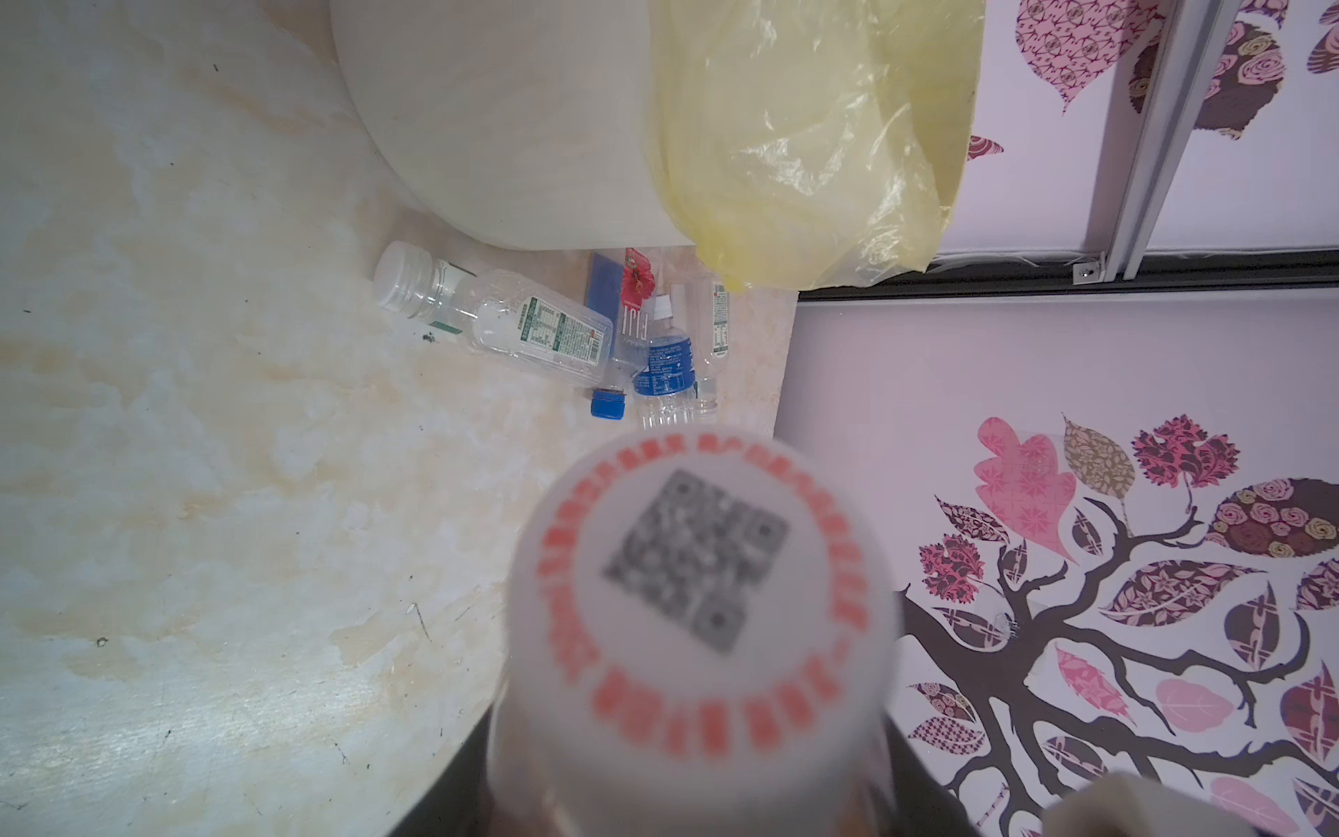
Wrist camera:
How much jaw opening does the bottle located at <513, 321> require?
Answer: About 5.4 centimeters.
How far does the camera sit from the blue cap located at <607, 399>?
Answer: About 42.2 centimeters.
what depth is the bottle located at <513, 321> at
Answer: About 31.8 centimeters.
